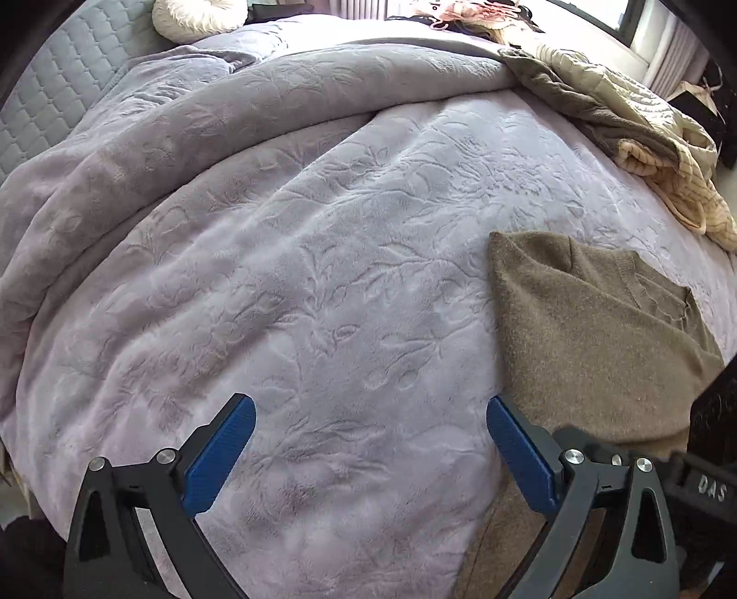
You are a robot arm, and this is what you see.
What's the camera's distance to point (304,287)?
About 18.2 cm.
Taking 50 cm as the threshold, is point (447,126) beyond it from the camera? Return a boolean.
false
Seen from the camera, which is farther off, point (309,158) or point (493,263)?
Farther: point (309,158)
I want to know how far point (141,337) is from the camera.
16.2 cm, roughly.
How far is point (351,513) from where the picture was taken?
Its depth is about 13.1 cm.
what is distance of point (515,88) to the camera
36.2 cm.
